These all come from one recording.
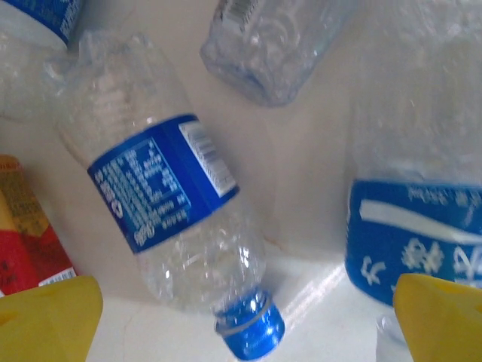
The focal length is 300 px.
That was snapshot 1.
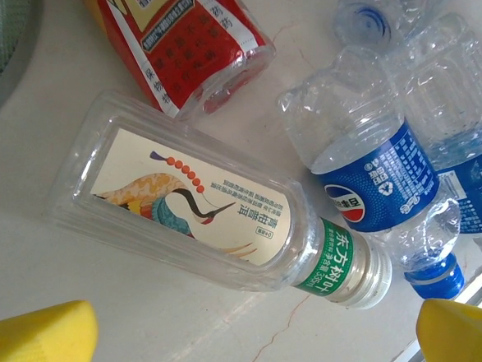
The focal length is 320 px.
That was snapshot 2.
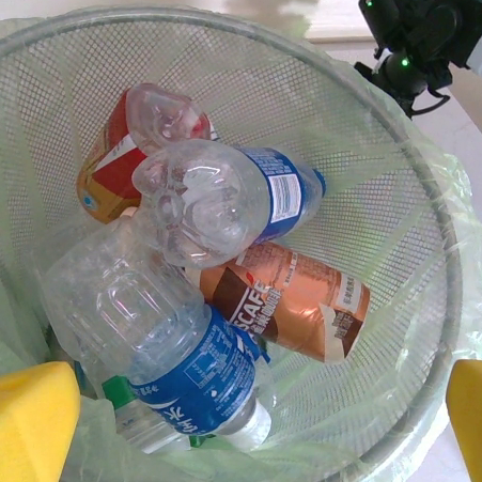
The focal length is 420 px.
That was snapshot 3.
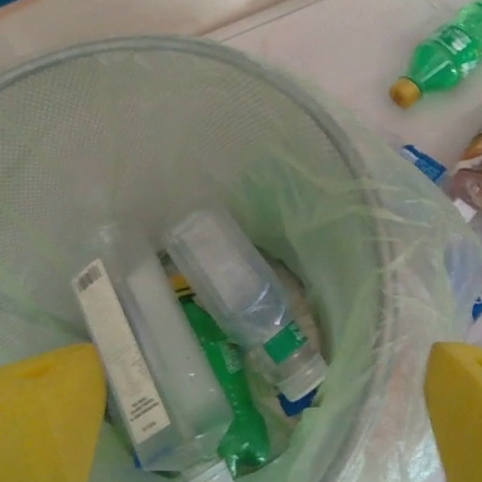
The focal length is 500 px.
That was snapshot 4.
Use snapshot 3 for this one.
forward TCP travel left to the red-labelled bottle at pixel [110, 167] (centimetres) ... 17.2
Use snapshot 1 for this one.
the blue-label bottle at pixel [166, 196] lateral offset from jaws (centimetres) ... left 3.0
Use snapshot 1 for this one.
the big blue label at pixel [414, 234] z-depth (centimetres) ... 10.0
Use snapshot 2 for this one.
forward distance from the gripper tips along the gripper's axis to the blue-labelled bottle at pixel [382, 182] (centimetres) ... 7.8
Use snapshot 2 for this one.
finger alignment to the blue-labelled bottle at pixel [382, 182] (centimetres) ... right 6.3, up 1.0
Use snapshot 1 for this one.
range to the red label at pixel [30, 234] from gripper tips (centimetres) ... 12.2
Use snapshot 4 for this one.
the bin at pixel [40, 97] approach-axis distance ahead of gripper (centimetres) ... 20.8
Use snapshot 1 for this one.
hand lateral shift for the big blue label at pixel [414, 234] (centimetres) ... right 5.7
